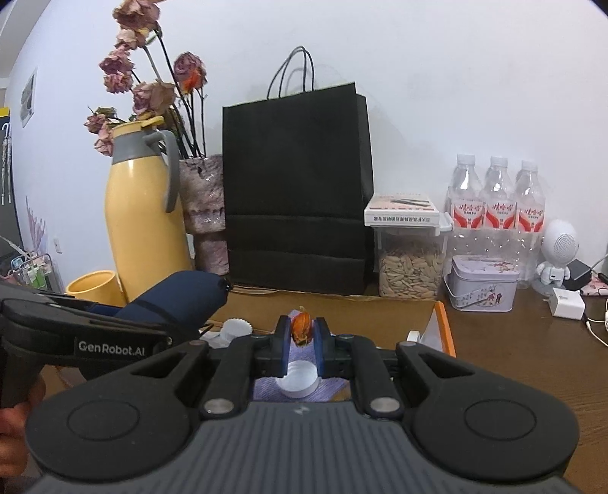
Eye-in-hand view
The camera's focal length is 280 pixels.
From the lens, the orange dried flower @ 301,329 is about 129 mm away.
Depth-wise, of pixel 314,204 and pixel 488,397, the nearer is pixel 488,397.
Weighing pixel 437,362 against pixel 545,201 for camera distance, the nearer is pixel 437,362.
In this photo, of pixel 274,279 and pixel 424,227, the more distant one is pixel 274,279.
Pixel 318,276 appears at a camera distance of 443 mm.
